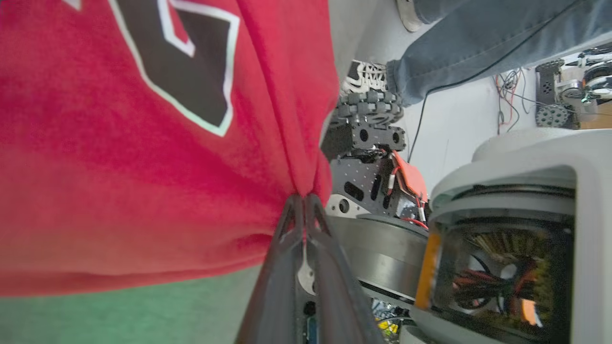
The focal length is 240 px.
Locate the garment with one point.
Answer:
(120, 191)

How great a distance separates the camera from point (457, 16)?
0.561m

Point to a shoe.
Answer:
(366, 74)

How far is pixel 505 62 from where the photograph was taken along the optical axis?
1.734ft
